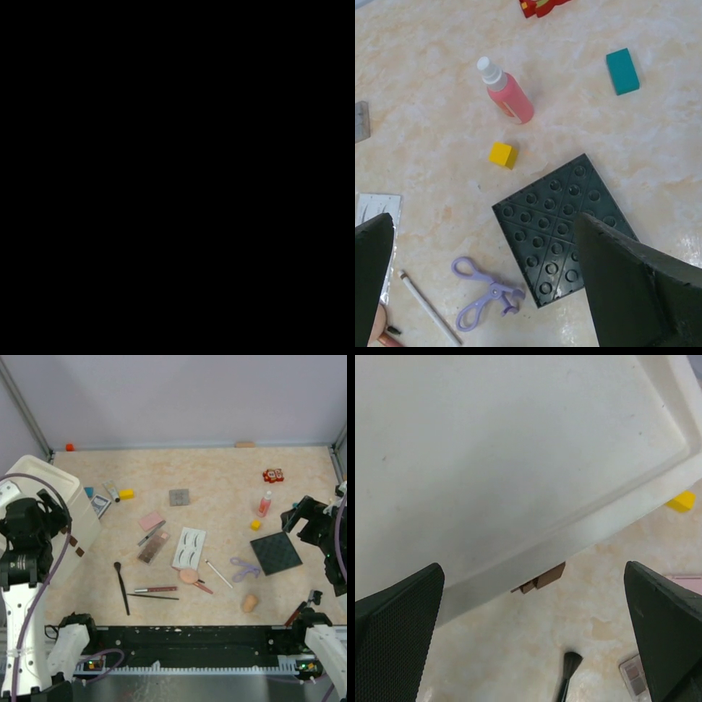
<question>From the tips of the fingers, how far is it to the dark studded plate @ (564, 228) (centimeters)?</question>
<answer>22.4 centimeters</answer>
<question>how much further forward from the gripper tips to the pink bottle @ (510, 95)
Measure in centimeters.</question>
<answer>20.3 centimeters</answer>
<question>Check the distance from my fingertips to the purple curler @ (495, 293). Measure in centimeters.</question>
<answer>24.0 centimeters</answer>
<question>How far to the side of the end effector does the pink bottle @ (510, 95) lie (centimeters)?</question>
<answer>Right 2.4 centimeters</answer>
